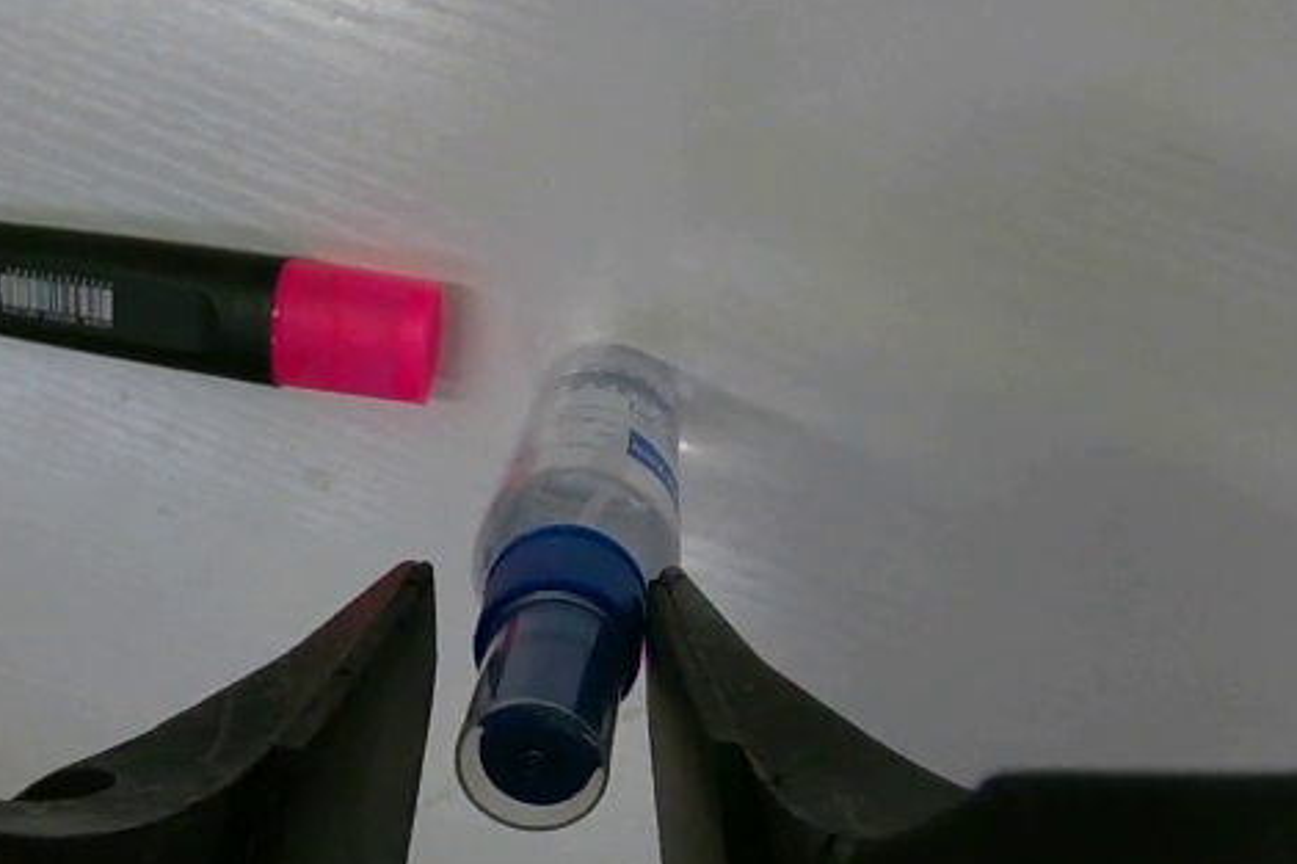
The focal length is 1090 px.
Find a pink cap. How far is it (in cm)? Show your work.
Position in the image: (354, 332)
Endpoints: (273, 320), (437, 341)
Apparent size = √((437 − 273)² + (341 − 320)²) = 165 px
Physical size ≈ 3.4 cm
Distance from the camera = focal length × physical size / apparent size = 1090 × 3.4 / 165 = 22.5 cm
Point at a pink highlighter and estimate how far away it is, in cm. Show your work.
Position in the image: (288, 321)
Endpoints: (184, 369), (199, 245)
Apparent size = √((199 − 184)² + (369 − 245)²) = 125 px
Physical size ≈ 2.6 cm
Distance from the camera = focal length × physical size / apparent size = 1090 × 2.6 / 125 = 22.7 cm
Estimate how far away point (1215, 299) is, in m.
0.222
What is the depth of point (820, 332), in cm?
22.9
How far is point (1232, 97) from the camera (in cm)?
20.9
